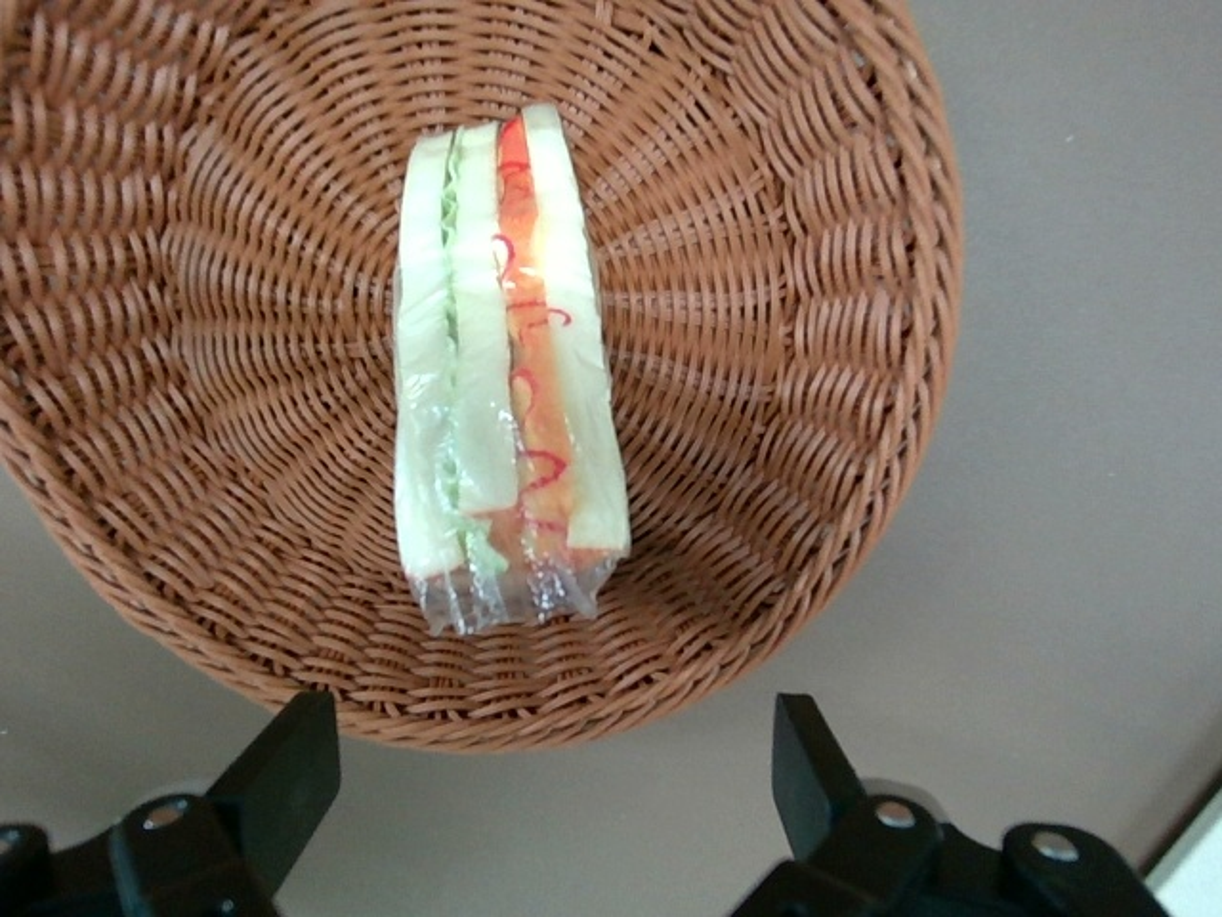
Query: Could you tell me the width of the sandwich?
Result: About 0.050 meters
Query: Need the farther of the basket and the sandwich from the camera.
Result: The basket
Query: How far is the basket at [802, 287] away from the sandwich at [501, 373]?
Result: About 0.124 meters
